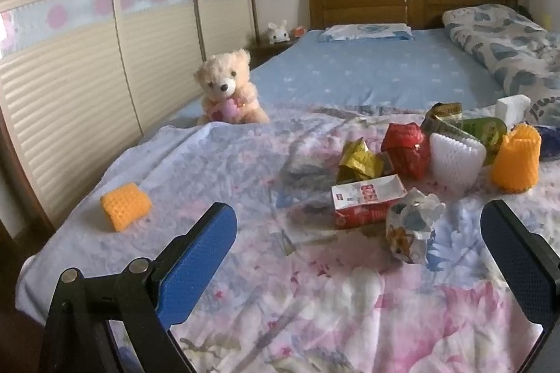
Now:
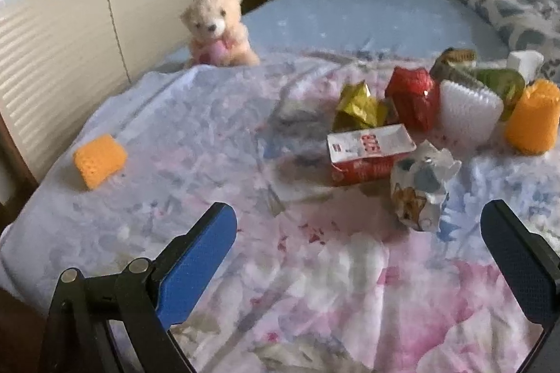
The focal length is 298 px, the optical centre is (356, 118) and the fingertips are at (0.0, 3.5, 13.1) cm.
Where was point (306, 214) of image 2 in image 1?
[314, 253]
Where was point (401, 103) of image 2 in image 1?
[395, 156]
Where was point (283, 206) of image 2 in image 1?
[294, 247]
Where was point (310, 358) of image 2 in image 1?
[318, 368]
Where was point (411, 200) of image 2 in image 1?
[402, 237]
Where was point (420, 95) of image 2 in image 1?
[411, 148]
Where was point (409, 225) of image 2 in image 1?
[402, 259]
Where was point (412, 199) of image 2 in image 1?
[402, 237]
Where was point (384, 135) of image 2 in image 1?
[381, 184]
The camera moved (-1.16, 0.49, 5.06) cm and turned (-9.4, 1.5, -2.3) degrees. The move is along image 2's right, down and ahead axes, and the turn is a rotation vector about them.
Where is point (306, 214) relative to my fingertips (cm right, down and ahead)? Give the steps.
Same point in image 1: (314, 253)
Lens distortion: too large to triangulate
Estimated depth ≈ 25.6 cm
Right of the camera ≈ -4.6 cm
Down from the camera ≈ 8.7 cm
From the fingertips = (right, down, depth) - fingertips = (-4.6, 8.7, 25.6) - (0.0, 3.5, 13.1) = (-4.6, 5.2, 12.5) cm
Would the fingertips close on that exact spot? no
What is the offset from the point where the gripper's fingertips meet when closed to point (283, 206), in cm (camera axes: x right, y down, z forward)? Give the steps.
Same point in image 1: (294, 247)
Lens distortion: too large to triangulate
Estimated depth ≈ 26.4 cm
Right of the camera ≈ -6.9 cm
Down from the camera ≈ 8.3 cm
From the fingertips = (right, down, depth) - fingertips = (-6.9, 8.3, 26.4) - (0.0, 3.5, 13.1) = (-6.9, 4.8, 13.3) cm
Would the fingertips close on that exact spot? no
